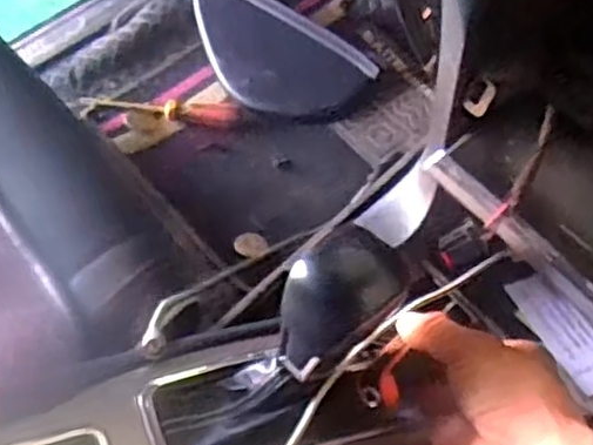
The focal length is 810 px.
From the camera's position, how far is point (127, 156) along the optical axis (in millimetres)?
986

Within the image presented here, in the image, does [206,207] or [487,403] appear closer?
[487,403]

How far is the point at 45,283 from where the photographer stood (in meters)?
0.57

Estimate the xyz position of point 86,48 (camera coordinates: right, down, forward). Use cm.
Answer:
(-27.9, -23.1, 107.3)

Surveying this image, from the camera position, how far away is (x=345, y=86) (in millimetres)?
1025

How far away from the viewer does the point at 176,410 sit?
470 millimetres

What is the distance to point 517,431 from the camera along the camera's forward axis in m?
0.40

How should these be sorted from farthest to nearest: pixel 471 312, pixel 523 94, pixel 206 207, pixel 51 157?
pixel 206 207 → pixel 51 157 → pixel 471 312 → pixel 523 94

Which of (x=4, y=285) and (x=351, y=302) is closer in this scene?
(x=351, y=302)

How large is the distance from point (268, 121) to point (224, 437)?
2.042 feet

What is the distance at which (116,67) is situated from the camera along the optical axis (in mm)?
1071

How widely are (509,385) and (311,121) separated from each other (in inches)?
26.14

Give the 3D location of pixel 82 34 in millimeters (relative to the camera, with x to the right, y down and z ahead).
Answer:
(-286, -252, 1083)

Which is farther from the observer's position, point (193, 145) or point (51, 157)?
point (193, 145)

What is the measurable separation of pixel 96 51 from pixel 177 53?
10.7cm

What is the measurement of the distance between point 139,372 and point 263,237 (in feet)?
1.51

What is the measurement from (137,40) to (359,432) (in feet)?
2.40

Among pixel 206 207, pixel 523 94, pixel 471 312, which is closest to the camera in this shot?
pixel 523 94

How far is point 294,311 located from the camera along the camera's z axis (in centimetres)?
43.4

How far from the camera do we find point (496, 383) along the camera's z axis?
0.41m

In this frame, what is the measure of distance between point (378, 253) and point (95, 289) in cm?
23.0

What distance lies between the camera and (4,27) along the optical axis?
1.61 meters

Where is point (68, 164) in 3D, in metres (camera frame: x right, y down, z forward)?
(-0.182, -0.046, 0.644)
